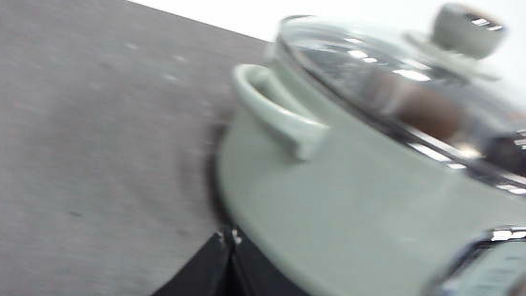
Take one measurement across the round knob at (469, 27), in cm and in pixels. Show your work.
Actual size ≈ 2.6 cm
Edges: (459, 51), (476, 11)
Size in the image = √((476 - 459)² + (51 - 11)²) = 43 px
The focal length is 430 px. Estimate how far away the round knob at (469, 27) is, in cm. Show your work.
Distance from the camera = focal length × actual size / size in the image = 430 × 2.6 / 43 = 26.0 cm
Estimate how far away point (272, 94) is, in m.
0.27
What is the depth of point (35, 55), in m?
0.46
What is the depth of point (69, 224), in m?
0.28
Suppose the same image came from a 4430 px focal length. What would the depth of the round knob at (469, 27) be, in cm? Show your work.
Distance from the camera = focal length × actual size / size in the image = 4430 × 2.6 / 43 = 267.9 cm
